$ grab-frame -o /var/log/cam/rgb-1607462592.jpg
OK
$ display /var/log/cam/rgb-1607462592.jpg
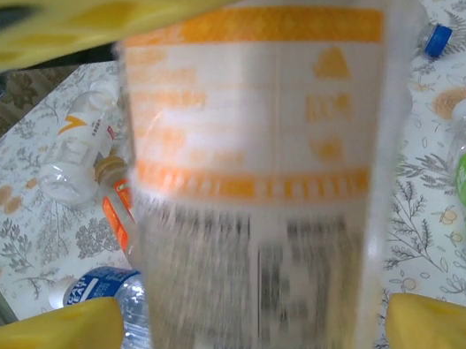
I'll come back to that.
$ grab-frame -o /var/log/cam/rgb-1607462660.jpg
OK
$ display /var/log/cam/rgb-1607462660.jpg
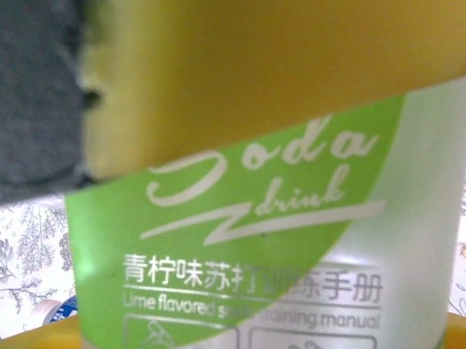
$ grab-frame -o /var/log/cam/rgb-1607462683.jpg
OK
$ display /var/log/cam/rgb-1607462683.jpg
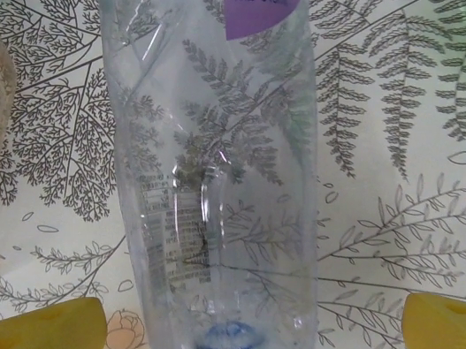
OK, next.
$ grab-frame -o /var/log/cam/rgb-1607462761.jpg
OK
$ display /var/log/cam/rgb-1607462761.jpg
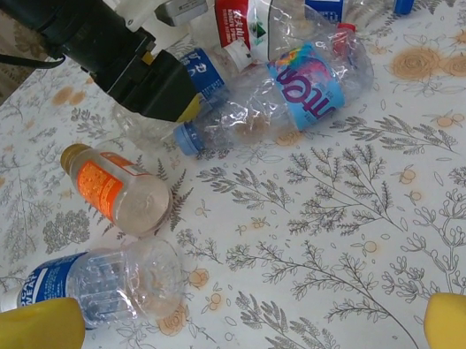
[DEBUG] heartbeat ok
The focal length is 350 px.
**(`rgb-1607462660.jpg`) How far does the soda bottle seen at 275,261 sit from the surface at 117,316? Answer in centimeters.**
2.7

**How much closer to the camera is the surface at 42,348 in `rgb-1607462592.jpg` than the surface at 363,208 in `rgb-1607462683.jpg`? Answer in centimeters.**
5.4

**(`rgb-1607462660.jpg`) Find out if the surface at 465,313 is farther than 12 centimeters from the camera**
yes

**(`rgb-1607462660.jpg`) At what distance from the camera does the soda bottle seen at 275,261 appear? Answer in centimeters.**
5.2

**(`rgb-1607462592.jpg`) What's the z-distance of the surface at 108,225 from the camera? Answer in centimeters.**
40.8

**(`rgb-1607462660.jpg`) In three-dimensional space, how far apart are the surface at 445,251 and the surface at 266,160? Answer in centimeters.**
3.3

